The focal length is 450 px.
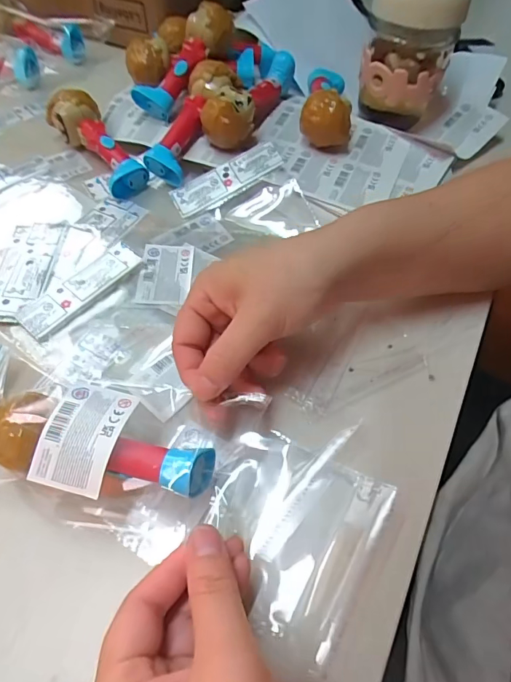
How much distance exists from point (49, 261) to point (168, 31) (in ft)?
0.911

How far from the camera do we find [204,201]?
38.8 cm

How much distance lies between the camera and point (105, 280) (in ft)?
1.101

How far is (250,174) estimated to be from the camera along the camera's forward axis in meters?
0.386

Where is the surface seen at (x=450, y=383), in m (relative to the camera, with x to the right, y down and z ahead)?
(0.135, 0.030, 0.311)

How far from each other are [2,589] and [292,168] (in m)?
0.365

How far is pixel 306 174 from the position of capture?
0.388 metres

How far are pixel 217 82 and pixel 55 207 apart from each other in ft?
0.597

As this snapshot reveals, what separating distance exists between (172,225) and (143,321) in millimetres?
101

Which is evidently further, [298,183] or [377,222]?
[298,183]

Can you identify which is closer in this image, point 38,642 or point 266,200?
point 38,642

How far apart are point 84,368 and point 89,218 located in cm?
14.7

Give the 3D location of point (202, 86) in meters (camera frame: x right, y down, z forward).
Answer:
(-0.048, -0.231, 0.406)

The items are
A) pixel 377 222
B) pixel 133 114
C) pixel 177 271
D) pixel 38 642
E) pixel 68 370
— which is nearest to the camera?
pixel 38 642

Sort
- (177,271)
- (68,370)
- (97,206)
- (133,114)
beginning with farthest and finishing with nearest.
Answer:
(133,114)
(97,206)
(177,271)
(68,370)

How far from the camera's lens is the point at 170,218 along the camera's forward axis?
15.21 inches

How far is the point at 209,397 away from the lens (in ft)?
0.845

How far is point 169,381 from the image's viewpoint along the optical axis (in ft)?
0.993

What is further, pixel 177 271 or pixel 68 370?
pixel 177 271

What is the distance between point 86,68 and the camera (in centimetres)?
51.5

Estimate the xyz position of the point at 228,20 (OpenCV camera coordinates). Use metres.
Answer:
(-0.027, -0.311, 0.434)

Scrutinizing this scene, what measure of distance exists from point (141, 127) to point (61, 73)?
0.176 m

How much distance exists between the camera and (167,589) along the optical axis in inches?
7.81
